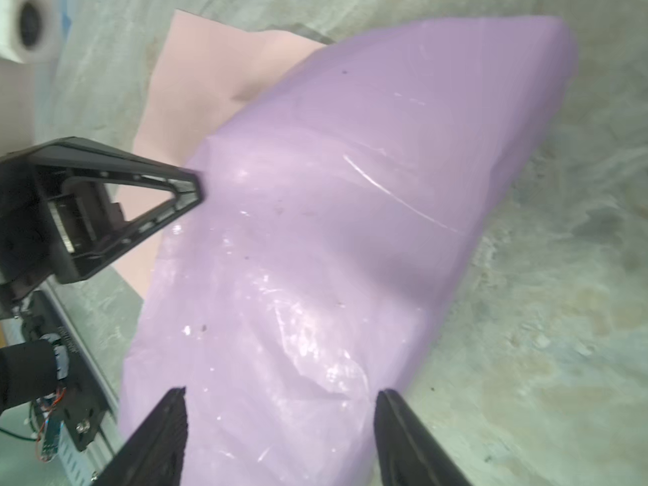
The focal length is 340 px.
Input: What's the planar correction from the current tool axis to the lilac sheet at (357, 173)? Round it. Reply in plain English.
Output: The sideways and vertical offset from the gripper's axis to the lilac sheet at (357, 173) is 3 centimetres to the right and 4 centimetres up.
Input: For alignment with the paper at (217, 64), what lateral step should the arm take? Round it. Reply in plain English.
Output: The left/right displacement of the paper at (217, 64) relative to the tool tip is 5 centimetres to the left.
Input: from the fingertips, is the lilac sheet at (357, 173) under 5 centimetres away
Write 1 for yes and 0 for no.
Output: 0
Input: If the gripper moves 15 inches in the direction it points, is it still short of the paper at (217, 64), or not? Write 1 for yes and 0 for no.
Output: 0
